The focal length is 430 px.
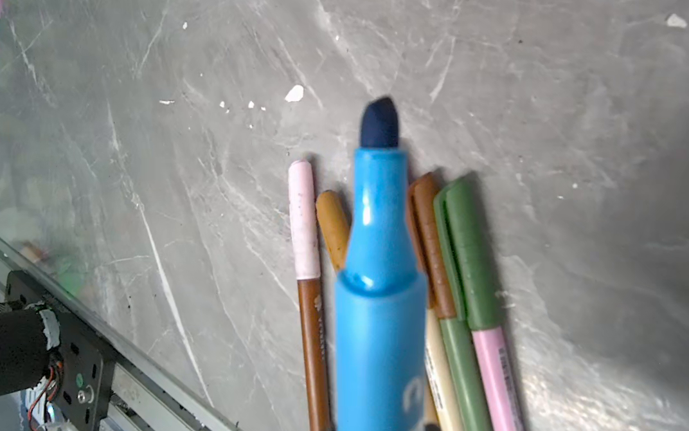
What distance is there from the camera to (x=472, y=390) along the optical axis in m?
0.17

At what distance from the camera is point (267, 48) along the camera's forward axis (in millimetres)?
258

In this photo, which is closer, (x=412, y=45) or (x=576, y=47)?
(x=576, y=47)

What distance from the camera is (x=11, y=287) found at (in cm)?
45.9

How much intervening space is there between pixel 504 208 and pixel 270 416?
175 millimetres

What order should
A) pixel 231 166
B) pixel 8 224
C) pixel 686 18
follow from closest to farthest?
pixel 686 18 < pixel 231 166 < pixel 8 224

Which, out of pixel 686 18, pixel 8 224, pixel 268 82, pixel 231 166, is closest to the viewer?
pixel 686 18

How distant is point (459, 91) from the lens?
186 mm

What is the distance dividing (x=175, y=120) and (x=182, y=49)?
0.155 ft

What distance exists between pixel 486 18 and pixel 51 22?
447 mm

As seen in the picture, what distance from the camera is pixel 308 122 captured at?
0.784ft

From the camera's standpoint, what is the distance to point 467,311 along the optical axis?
0.567ft

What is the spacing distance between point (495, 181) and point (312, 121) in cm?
10.6

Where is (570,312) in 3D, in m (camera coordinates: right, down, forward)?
(0.087, 0.034, 0.160)

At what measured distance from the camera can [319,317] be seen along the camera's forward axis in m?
0.23

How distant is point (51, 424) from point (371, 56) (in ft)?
1.30

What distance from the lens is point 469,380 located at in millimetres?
174

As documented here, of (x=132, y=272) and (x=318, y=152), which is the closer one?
(x=318, y=152)

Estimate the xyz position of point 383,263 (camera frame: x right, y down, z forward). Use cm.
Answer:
(0.6, 0.6, 6.3)

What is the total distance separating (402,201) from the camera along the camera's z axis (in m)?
0.06

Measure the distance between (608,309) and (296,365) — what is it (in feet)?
0.52

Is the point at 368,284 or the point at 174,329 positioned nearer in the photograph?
the point at 368,284

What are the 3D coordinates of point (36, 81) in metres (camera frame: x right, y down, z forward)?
(-0.312, -0.129, 0.461)
